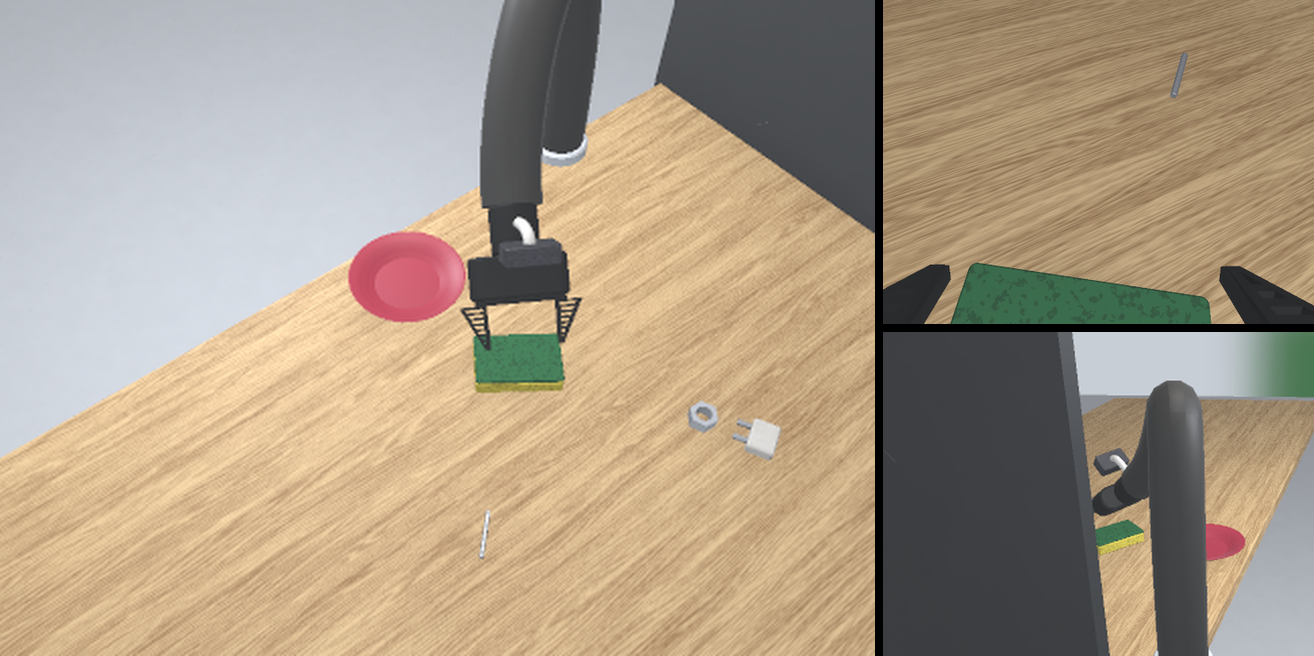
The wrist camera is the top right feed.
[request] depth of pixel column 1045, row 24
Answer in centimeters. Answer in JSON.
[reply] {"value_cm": 33.5}
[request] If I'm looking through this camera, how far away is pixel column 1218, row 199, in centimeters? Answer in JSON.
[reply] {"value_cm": 23.0}
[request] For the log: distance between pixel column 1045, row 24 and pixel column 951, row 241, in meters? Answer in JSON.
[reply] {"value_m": 0.229}
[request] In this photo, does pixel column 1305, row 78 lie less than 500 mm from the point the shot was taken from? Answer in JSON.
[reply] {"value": true}
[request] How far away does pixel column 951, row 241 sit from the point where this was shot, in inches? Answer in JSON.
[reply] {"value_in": 7.7}
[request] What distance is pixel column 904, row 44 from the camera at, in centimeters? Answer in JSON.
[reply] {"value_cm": 30.0}
